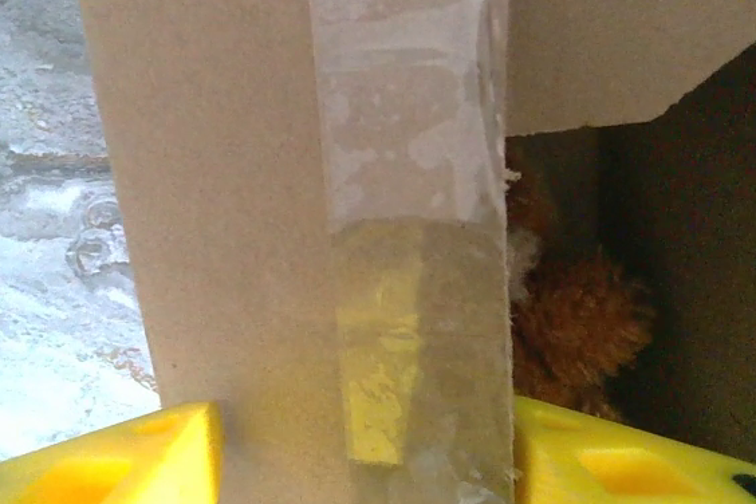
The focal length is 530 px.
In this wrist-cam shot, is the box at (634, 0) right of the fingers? Yes.
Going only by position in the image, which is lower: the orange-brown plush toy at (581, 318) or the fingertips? The fingertips.
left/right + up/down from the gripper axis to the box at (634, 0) Right: 0.042 metres; up: 0.069 metres.
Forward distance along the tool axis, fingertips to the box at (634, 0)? Around 0.016 metres.
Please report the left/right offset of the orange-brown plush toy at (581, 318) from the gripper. Right: 0.067 metres.
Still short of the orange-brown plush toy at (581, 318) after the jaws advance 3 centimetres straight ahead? Yes.
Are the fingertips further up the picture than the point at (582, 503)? Yes.
